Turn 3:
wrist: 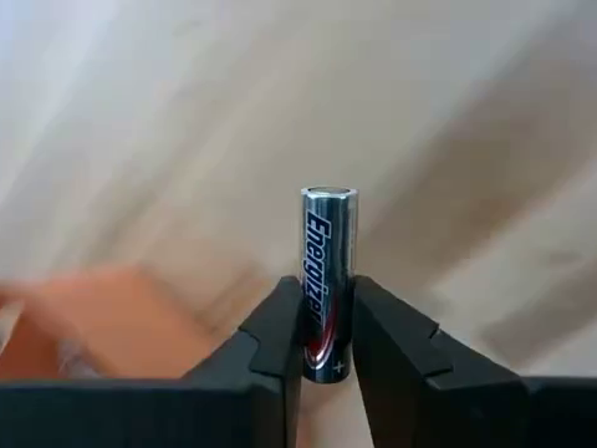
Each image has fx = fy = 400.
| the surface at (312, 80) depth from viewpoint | 15.6 cm |
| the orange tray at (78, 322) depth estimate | 14.7 cm |
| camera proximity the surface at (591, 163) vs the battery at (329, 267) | the battery at (329, 267) |
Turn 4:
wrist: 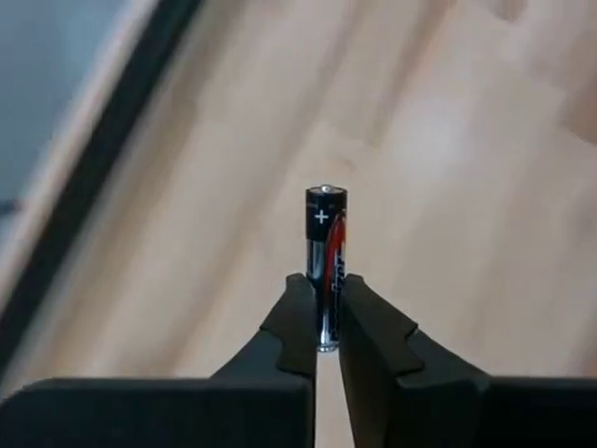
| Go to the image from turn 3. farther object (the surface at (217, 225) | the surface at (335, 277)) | the surface at (217, 225) |
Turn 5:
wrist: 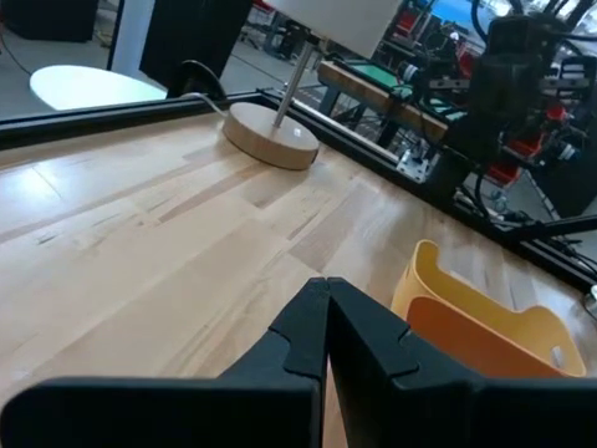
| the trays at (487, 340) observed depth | 31.6 cm |
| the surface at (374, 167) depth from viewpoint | 70.1 cm |
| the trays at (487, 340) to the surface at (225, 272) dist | 21.6 cm |
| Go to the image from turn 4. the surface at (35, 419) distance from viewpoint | 3.4 cm |
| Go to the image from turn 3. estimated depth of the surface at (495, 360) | 15.3 cm |
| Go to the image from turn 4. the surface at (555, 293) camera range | 24.7 cm |
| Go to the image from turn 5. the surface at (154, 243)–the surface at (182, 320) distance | 8.0 cm |
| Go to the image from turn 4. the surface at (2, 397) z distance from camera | 24.9 cm |
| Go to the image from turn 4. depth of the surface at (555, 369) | 24.8 cm |
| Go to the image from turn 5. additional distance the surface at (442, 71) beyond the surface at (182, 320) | 124.9 cm |
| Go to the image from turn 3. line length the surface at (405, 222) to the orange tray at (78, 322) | 12.8 cm |
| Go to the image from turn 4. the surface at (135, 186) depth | 24.7 cm |
